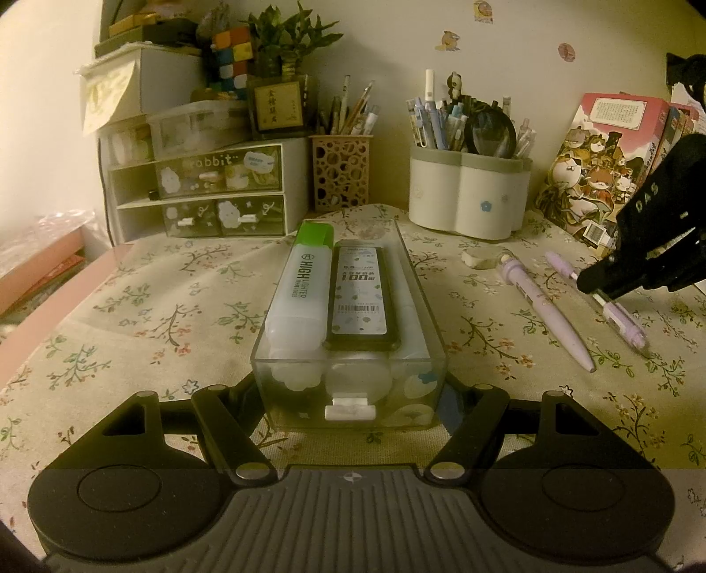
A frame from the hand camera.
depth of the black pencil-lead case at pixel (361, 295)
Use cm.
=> about 14.7 cm
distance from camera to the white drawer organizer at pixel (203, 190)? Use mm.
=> about 297 mm
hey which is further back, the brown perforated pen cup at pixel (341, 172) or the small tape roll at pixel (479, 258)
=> the brown perforated pen cup
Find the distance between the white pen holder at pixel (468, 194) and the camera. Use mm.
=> about 301 mm
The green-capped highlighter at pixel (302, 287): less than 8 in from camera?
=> yes
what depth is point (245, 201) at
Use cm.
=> about 30.3 cm
